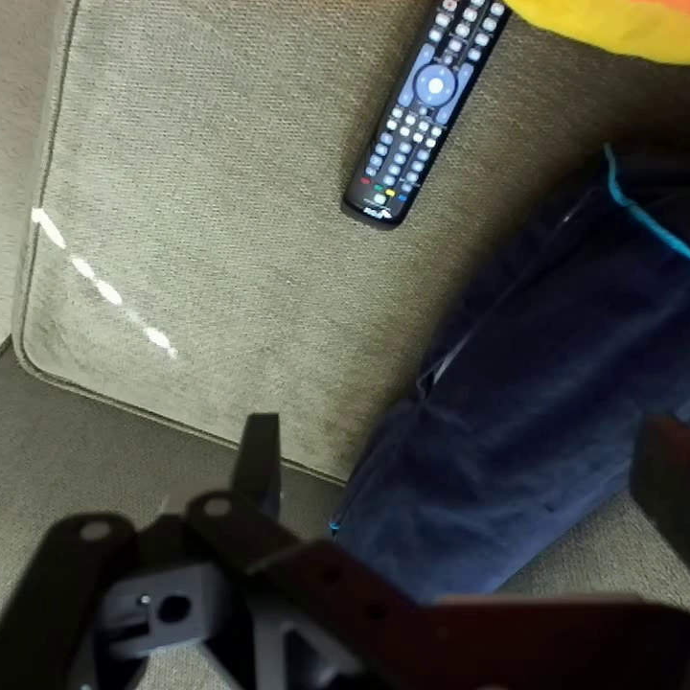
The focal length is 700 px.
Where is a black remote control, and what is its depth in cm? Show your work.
Position in the image: (432, 94)
Opposite edges: (394, 92), (454, 123)
Apparent size = √((454 - 394)² + (123 - 92)²) = 68 px
Actual size ≈ 4.5 cm
Depth = focal length × actual size / apparent size = 700 × 4.5 / 68 = 46.3 cm
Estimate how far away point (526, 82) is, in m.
0.476
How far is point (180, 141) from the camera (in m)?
0.528
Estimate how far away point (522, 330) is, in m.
0.465
